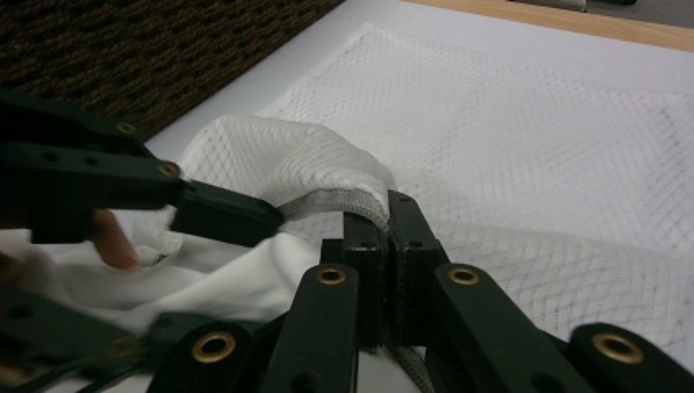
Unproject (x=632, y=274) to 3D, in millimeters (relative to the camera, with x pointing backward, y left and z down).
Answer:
(-170, -139, 37)

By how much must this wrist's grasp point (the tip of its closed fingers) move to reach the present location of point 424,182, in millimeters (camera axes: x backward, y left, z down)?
(-105, -39, -17)

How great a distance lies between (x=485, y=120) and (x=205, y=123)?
208 millimetres

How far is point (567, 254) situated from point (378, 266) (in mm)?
139

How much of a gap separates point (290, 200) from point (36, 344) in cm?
8.4

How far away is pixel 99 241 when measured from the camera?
14.1cm

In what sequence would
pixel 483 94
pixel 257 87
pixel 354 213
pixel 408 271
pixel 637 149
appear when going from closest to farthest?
pixel 408 271
pixel 354 213
pixel 637 149
pixel 483 94
pixel 257 87

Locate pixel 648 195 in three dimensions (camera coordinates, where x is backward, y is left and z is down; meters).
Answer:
(-0.201, -0.173, -0.001)

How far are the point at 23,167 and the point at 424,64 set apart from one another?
0.280 m

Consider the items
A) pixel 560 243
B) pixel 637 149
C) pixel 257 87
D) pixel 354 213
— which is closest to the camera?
pixel 354 213

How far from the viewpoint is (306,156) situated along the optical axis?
5.37 inches

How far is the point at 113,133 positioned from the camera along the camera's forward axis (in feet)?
0.409

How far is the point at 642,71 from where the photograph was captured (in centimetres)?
27.8

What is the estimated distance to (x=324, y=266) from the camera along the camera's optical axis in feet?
0.251

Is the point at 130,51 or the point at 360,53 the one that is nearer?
the point at 130,51

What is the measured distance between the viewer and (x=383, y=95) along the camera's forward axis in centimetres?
27.9

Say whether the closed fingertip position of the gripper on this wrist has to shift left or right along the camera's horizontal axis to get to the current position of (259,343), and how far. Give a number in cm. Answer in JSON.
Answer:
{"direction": "left", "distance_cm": 2.4}

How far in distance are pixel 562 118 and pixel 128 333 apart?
0.907ft

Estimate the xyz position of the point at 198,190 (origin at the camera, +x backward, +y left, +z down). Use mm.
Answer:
(-123, 51, -2)

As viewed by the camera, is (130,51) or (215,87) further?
(215,87)

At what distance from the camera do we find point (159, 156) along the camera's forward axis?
253 millimetres

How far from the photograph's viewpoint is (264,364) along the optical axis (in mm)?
61

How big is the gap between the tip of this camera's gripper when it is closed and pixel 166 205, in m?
0.070

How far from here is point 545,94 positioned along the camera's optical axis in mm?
267

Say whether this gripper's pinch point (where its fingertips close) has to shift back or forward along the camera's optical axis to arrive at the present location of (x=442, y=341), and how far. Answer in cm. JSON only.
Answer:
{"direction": "back", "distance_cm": 4.0}

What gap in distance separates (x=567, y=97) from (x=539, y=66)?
0.146ft

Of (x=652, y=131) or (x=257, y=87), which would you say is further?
(x=257, y=87)
